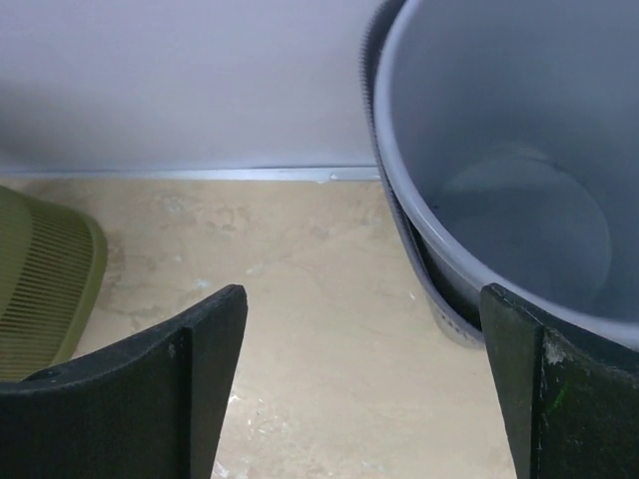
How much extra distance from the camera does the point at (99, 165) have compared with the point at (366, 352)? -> 144 mm
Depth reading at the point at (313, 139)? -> 504 mm
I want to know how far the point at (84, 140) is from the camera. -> 557 mm
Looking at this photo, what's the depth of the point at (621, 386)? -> 62 mm
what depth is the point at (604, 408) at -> 67 mm
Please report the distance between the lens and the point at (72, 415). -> 65 mm
